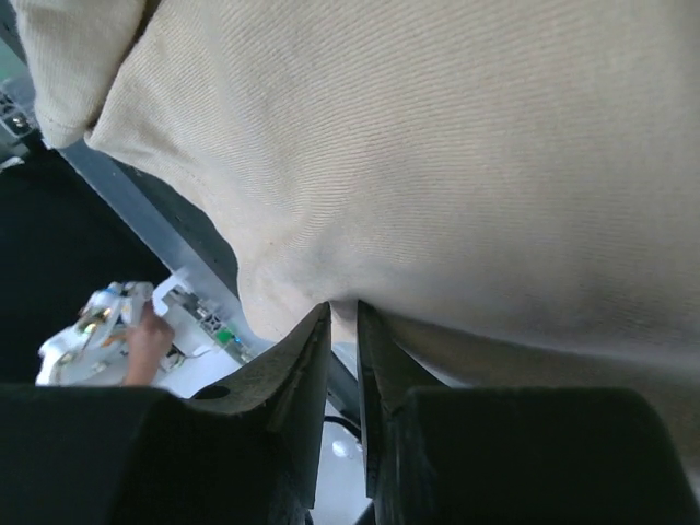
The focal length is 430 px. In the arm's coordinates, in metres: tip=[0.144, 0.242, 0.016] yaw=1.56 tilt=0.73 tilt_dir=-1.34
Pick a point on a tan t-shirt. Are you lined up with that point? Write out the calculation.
Tan t-shirt: at (438, 165)
Spot straight below the gripper: (351, 305)
Error right in the image: about 0.019 m
Error up in the image: about 0.079 m
Image right, in the arm's axes = (cos(yaw), sin(yaw)) = (cos(1.56), sin(1.56)) = (0.011, 1.000)
Image up, in the arm's axes = (-sin(yaw), cos(yaw)) = (-1.000, 0.011)
Move = error right * image right + error up * image up = 0.019 * (0.011, 1.000) + 0.079 * (-1.000, 0.011) = (-0.079, 0.020) m
New position = tip + move = (0.144, 0.242) + (-0.079, 0.020) = (0.065, 0.262) m
Length of the move = sqrt((-0.079)^2 + 0.020^2) = 0.081 m
Lined up (within 0.02 m)? 0.081 >= 0.02, so no
